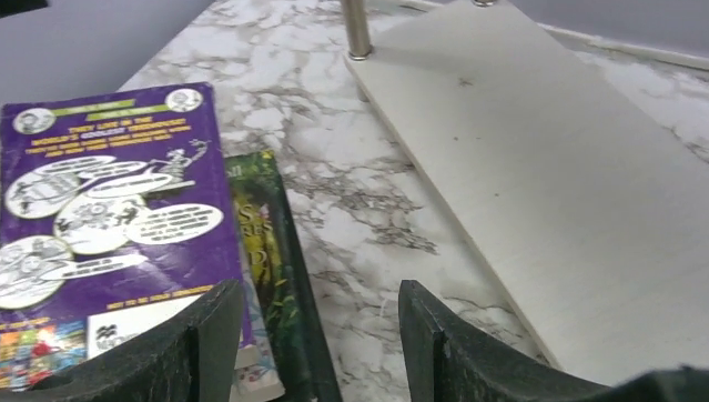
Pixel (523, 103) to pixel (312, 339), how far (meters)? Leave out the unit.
0.310
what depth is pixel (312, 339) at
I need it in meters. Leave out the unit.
0.310
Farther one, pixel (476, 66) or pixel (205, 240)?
pixel (476, 66)
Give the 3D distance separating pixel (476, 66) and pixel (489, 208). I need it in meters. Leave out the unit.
0.180
